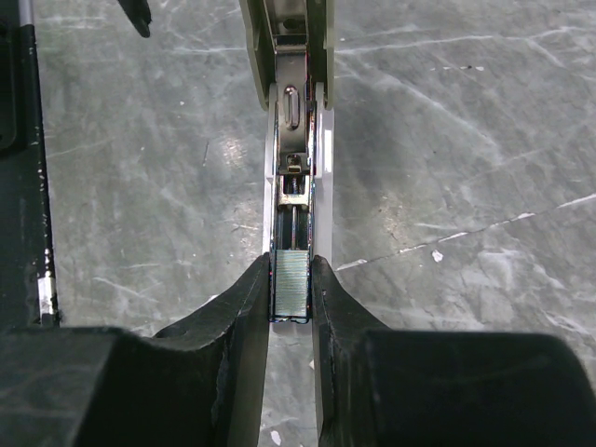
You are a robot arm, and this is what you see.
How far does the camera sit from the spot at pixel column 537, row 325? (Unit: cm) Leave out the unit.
20.2
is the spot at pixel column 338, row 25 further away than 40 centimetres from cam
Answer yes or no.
No
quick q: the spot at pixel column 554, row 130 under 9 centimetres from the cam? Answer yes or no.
No
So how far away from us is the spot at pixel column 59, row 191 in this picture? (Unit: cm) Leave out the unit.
27.4
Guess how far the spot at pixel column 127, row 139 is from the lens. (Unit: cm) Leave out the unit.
27.4
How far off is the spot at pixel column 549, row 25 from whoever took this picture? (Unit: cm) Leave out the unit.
23.8
